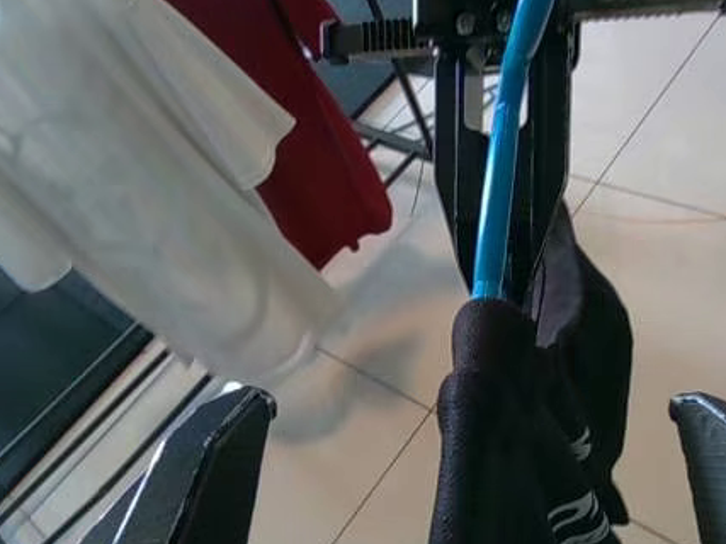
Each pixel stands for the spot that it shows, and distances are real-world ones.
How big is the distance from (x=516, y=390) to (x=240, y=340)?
89.7cm

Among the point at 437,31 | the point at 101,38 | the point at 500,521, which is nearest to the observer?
the point at 500,521

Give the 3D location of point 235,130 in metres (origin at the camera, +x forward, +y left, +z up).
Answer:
(0.813, 0.142, 0.159)

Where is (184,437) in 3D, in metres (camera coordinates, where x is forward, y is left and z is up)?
(0.090, 0.023, -0.021)

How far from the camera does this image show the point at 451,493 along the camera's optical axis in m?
0.091

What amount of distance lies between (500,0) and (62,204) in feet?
2.491

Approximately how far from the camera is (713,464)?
89mm

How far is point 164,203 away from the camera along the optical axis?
0.865 m

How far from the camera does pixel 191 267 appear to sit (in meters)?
0.914

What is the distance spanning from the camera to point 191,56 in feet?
2.469

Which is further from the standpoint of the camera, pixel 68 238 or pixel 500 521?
pixel 68 238

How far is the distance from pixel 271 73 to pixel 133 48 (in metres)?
0.166

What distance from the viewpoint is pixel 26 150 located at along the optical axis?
2.578ft

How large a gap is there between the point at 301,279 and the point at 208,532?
0.908 m

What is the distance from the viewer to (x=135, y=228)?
867 mm

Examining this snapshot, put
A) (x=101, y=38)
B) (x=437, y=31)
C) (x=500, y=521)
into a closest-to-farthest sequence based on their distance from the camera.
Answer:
1. (x=500, y=521)
2. (x=437, y=31)
3. (x=101, y=38)

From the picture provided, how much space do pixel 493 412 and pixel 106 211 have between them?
0.820 meters

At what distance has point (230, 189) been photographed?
0.878 m

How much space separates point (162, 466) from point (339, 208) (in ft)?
3.094

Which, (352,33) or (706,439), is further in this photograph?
(352,33)

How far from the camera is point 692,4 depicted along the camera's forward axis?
0.535 ft

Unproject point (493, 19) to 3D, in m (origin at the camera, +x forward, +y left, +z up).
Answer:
(0.175, -0.033, 0.063)

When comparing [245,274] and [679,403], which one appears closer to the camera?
[679,403]
